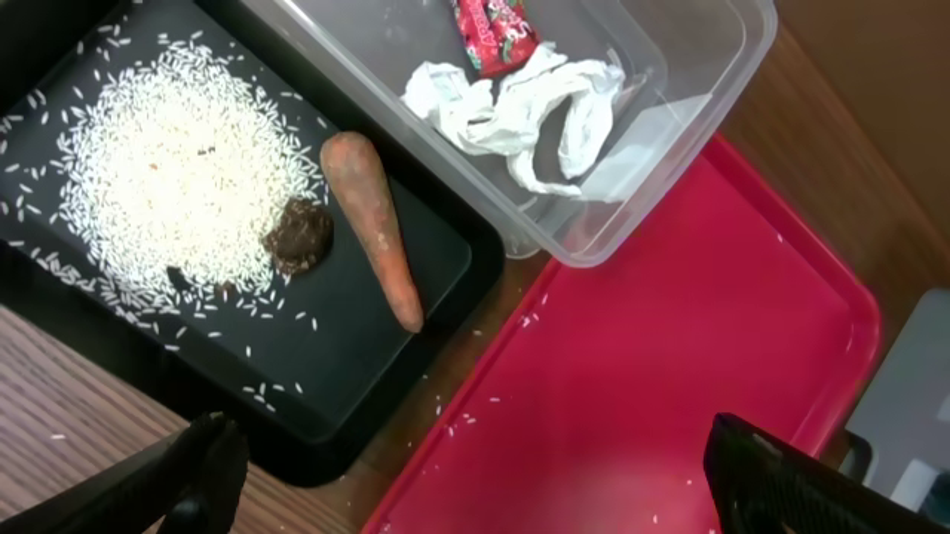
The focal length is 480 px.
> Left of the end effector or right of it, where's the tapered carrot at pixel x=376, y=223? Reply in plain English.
For alignment with the tapered carrot at pixel x=376, y=223, the direction of travel is left.
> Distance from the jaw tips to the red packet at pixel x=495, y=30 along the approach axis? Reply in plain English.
Along where the gripper points, the separation between its tips and the red packet at pixel x=495, y=30 is 27 centimeters.
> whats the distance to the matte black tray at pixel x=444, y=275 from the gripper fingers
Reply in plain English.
From the end effector fingertips to the matte black tray at pixel x=444, y=275 it is 23 centimeters.
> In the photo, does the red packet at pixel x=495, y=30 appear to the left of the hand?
No.
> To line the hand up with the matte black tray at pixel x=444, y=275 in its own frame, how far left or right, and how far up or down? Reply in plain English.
The sideways and vertical offset from the gripper's axis to the matte black tray at pixel x=444, y=275 is 2 centimeters to the left and 7 centimeters down.
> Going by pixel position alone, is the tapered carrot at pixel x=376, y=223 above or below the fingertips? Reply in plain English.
The tapered carrot at pixel x=376, y=223 appears above the fingertips in the image.
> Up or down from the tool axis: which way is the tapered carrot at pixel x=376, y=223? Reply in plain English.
To aim directly at the tapered carrot at pixel x=376, y=223, the end effector must shift, in its own frame, down.
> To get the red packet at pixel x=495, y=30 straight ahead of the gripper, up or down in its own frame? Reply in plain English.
For pointing at the red packet at pixel x=495, y=30, the required vertical shift in gripper coordinates is up.
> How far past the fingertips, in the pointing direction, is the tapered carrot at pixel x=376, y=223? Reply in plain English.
Depth-wise, along the approach, the tapered carrot at pixel x=376, y=223 lies in front of the fingers by 19 centimeters.
